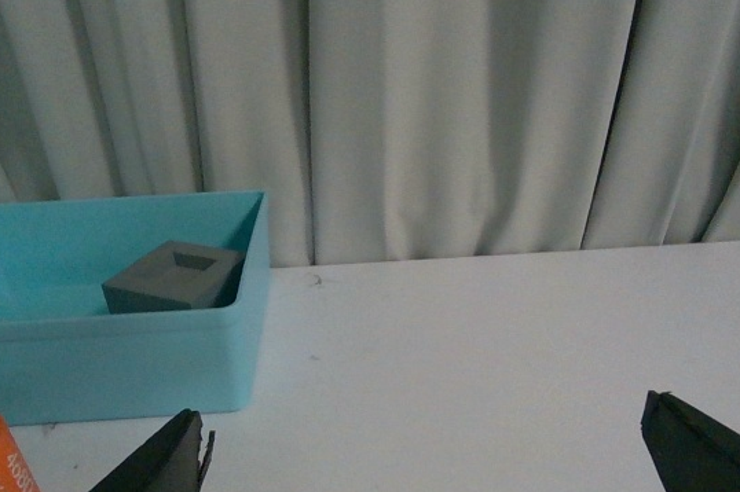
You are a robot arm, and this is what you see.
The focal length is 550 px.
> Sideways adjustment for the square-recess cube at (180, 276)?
6.3 inches left
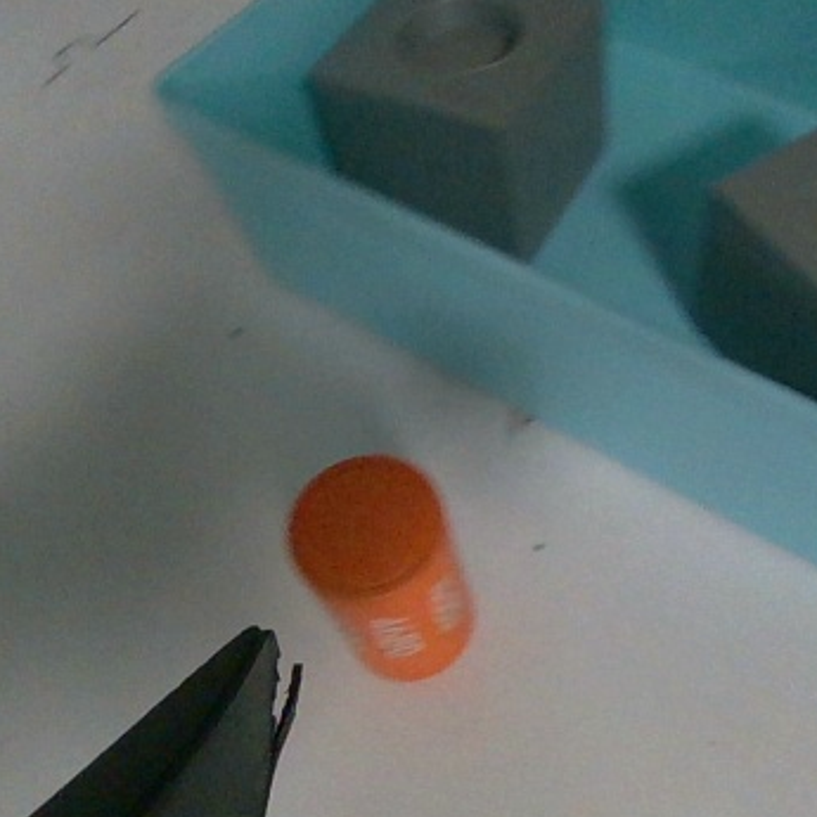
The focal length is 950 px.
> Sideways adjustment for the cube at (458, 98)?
1.7 inches left
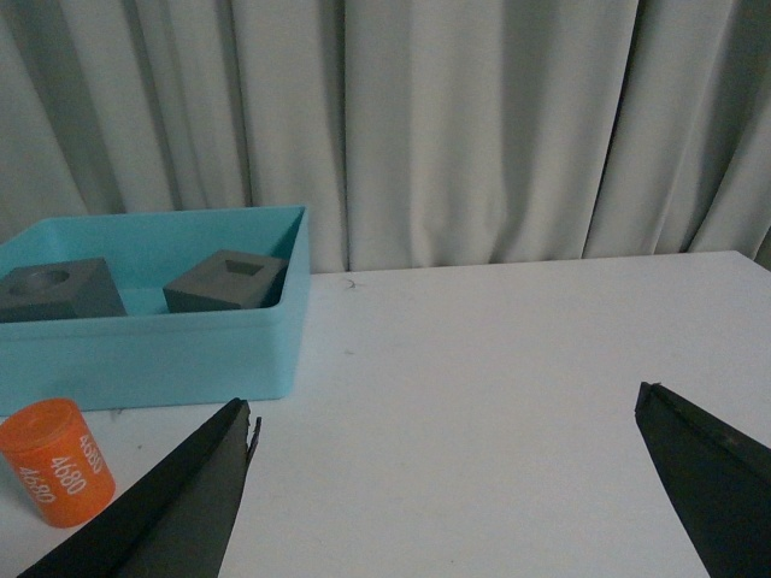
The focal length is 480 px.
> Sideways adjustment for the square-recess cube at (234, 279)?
6.2 inches left
